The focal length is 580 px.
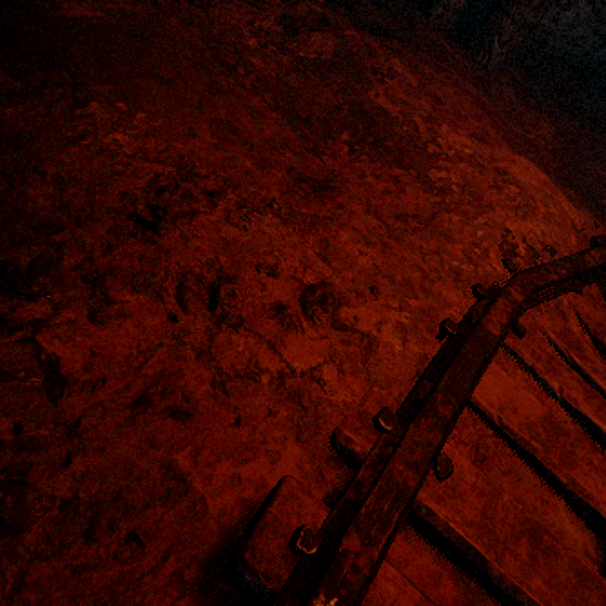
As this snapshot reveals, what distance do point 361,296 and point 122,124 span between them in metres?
0.92

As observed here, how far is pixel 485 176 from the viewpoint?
257 cm

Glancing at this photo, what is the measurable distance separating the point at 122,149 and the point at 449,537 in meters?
1.40

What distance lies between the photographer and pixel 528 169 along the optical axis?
2803 millimetres

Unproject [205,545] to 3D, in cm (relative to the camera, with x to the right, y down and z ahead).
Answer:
(-22, 55, 135)

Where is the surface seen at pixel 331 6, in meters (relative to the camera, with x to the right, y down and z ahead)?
(0.16, -1.69, 3.25)

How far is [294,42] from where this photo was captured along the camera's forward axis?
2.75 metres

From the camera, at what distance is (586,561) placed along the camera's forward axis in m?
1.68

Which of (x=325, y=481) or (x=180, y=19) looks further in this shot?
(x=180, y=19)

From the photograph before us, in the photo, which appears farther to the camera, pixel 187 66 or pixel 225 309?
pixel 187 66

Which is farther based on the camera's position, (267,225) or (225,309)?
(267,225)

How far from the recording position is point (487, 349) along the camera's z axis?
5.90 ft

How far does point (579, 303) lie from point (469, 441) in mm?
999

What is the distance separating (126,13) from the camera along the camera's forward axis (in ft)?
7.13

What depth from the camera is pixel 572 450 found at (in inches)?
71.3

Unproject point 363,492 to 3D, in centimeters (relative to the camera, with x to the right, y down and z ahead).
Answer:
(15, 45, 140)

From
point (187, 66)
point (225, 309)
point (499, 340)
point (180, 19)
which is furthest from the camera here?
point (180, 19)

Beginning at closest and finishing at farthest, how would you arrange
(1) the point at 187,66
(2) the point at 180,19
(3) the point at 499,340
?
(3) the point at 499,340 → (1) the point at 187,66 → (2) the point at 180,19

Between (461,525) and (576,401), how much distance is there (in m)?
0.76

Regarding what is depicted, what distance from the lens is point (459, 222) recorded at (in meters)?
2.32

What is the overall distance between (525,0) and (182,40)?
2515 millimetres

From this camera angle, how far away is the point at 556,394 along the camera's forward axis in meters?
2.00

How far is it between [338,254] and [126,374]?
29.9 inches
